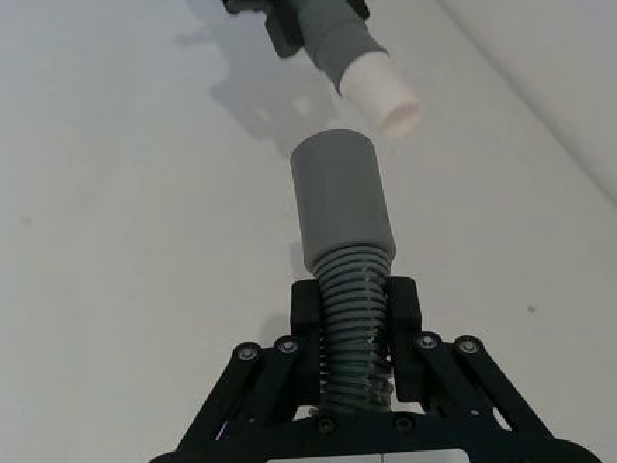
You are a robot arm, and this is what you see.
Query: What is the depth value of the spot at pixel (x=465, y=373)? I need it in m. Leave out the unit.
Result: 0.141
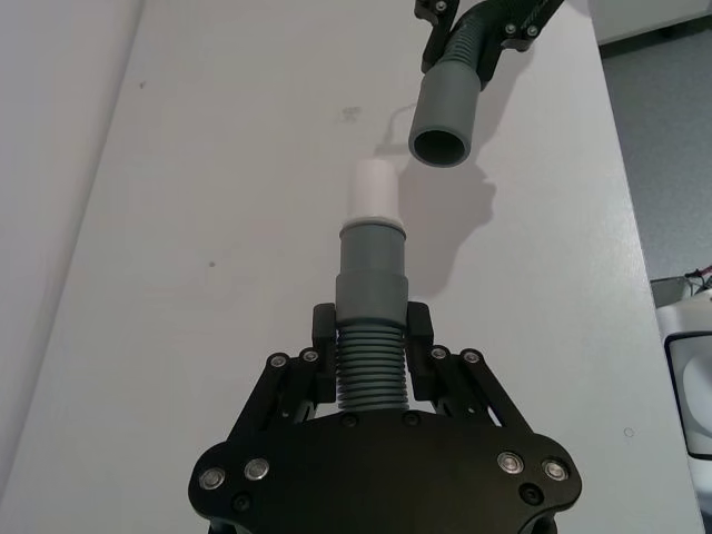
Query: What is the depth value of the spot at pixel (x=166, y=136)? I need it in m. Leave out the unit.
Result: 0.430
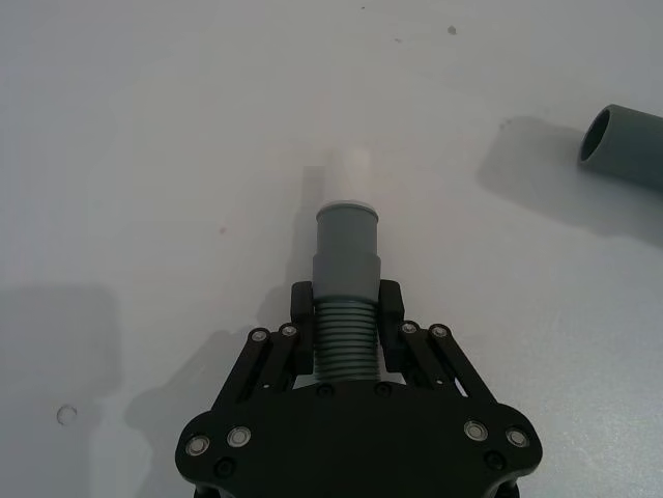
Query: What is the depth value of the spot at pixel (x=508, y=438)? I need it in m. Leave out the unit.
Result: 0.097
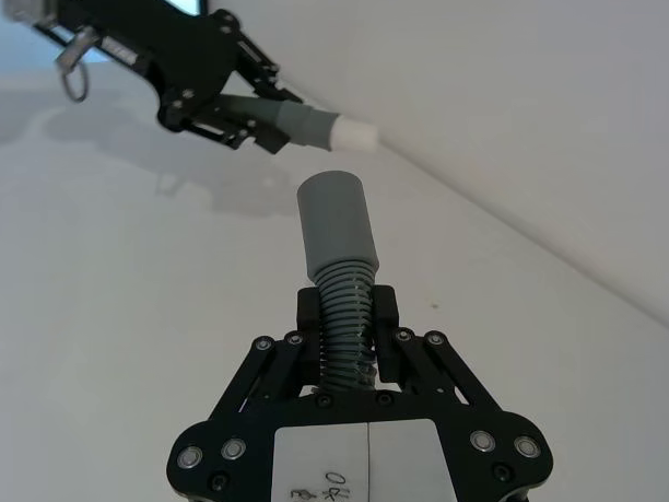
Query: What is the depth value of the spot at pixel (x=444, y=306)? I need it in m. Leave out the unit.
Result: 0.349
